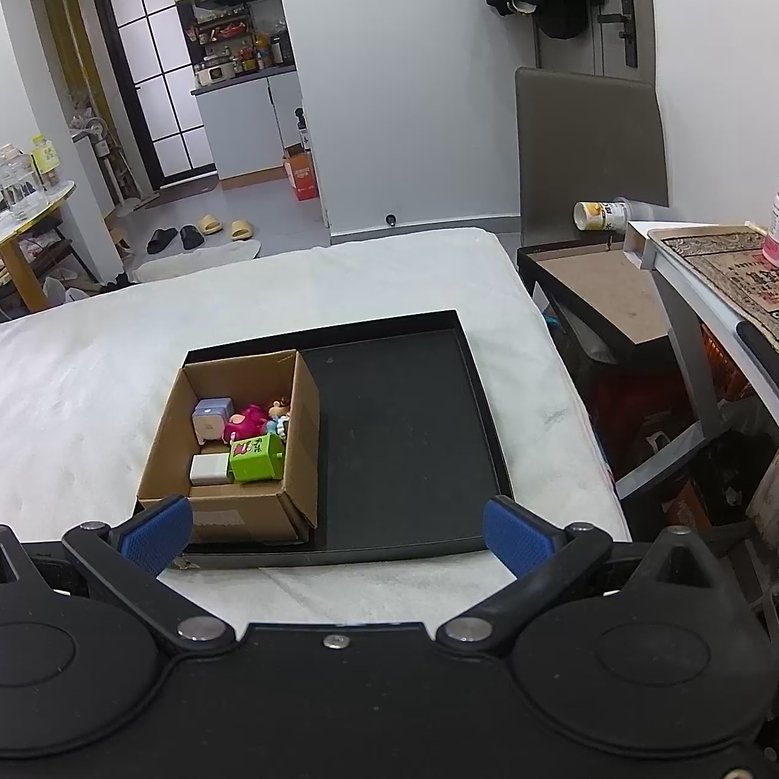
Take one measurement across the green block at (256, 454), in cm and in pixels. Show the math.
Physical span ≈ 4.8 cm
Edges: (255, 437), (258, 481)
Span in pixels = √((258 − 255)² + (481 − 437)²) = 44 px
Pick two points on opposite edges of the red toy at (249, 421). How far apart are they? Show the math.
Physical span ≈ 5.6 cm
Edges: (224, 427), (268, 417)
Span in pixels = √((268 − 224)² + (427 − 417)²) = 45 px
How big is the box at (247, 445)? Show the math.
Physical span ≈ 17.7 cm
Edges: (152, 445), (317, 446)
Span in pixels = √((317 − 152)² + (446 − 445)²) = 165 px
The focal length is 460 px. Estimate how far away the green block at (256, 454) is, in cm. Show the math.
Depth = focal length × physical span ÷ span in pixels = 460 × 4.8 ÷ 44 = 50.2 cm
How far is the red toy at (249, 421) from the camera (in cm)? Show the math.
Depth = focal length × physical span ÷ span in pixels = 460 × 5.6 ÷ 45 = 57.2 cm
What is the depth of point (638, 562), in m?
0.07
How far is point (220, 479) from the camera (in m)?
0.50
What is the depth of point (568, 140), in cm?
77.8
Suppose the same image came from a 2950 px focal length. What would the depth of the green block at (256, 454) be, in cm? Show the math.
Depth = focal length × physical span ÷ span in pixels = 2950 × 4.8 ÷ 44 = 321.8 cm
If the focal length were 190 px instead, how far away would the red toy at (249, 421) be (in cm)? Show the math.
Depth = focal length × physical span ÷ span in pixels = 190 × 5.6 ÷ 45 = 23.6 cm
